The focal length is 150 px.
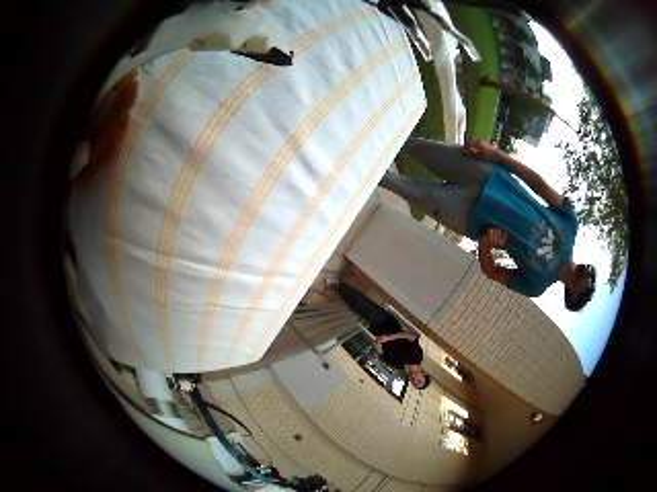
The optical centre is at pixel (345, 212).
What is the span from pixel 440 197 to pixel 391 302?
56.35 inches

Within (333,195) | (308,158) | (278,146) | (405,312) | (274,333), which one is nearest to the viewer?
(278,146)

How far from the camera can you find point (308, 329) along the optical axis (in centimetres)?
43.4

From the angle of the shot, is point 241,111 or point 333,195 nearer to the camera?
point 241,111

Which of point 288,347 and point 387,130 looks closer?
point 387,130

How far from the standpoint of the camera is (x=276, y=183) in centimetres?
13.7

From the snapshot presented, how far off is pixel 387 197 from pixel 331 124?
178.7cm

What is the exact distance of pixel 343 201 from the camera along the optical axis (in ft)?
0.718

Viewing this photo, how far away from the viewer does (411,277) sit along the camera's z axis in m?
1.371

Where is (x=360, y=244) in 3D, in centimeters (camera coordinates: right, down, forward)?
(20.6, 20.3, 175.2)

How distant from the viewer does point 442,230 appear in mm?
5135

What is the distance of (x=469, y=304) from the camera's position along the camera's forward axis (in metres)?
1.013

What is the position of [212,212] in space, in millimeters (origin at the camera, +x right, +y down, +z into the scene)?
(-110, -13, 106)

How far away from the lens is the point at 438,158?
0.609 meters

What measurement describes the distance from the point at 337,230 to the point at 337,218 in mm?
24

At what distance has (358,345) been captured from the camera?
158.89 inches

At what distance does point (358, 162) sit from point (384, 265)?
4.892 ft

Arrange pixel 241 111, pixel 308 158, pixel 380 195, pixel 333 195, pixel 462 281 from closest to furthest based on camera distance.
pixel 241 111 → pixel 308 158 → pixel 333 195 → pixel 462 281 → pixel 380 195

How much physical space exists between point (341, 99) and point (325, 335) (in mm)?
576

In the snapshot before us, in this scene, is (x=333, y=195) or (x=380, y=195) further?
(x=380, y=195)

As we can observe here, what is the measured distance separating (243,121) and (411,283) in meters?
1.589

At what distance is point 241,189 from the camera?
0.117 meters

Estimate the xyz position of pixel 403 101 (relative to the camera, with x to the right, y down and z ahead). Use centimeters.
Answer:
(9.7, -20.1, 19.1)
